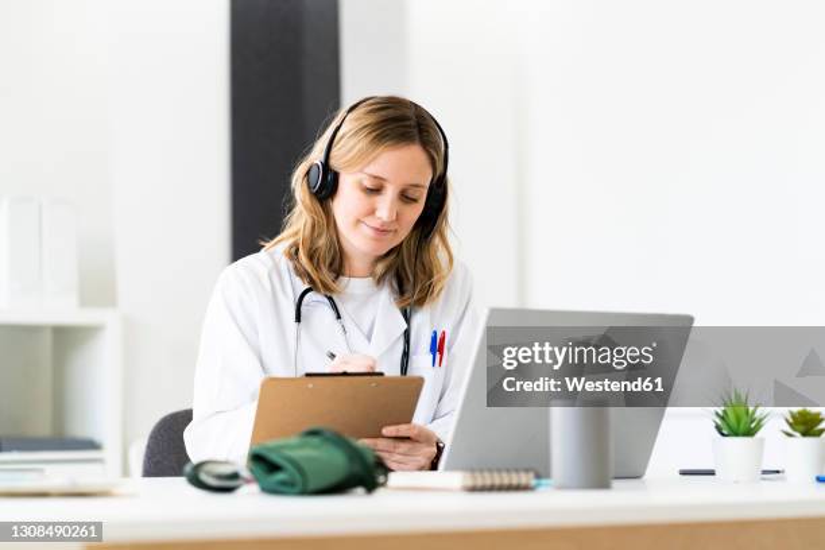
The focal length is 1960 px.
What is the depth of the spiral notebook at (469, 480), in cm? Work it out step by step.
Endpoints: (386, 480), (536, 480)
True size ≈ 21.7 cm
Size in the image = 536 − 386 = 150 px
Depth = focal length × true size ÷ size in the image = 1960 × 21.7 ÷ 150 = 283.5 cm
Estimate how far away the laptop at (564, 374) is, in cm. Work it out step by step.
Endpoints: (440, 468), (693, 318)
True size ≈ 45.5 cm
Size in the image = √((693 − 440)² + (468 − 318)²) = 294 px
Depth = focal length × true size ÷ size in the image = 1960 × 45.5 ÷ 294 = 303.3 cm
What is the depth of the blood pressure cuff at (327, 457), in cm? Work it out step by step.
Endpoints: (247, 468), (383, 461)
True size ≈ 18.8 cm
Size in the image = √((383 − 247)² + (468 − 461)²) = 136 px
Depth = focal length × true size ÷ size in the image = 1960 × 18.8 ÷ 136 = 270.9 cm
